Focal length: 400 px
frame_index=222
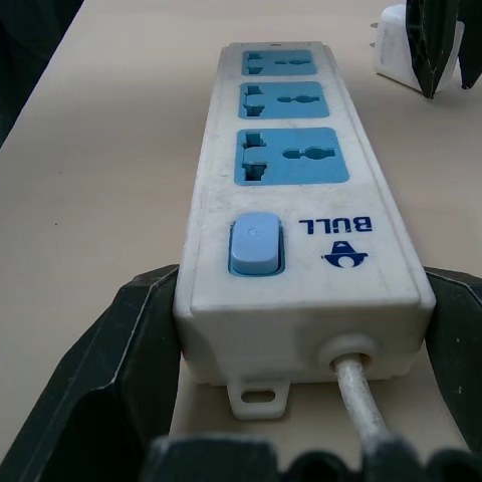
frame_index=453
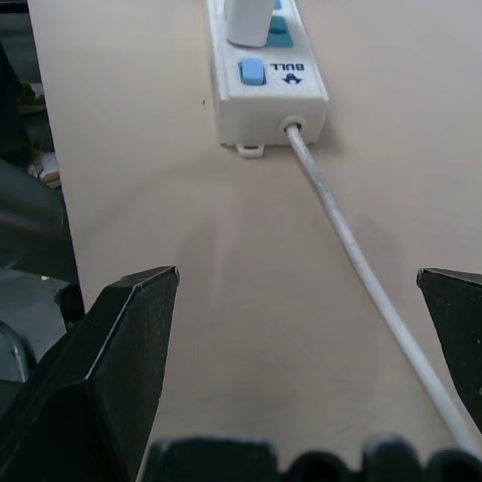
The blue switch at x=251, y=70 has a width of 1.4 cm.
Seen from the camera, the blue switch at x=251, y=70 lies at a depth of 20.6 cm.
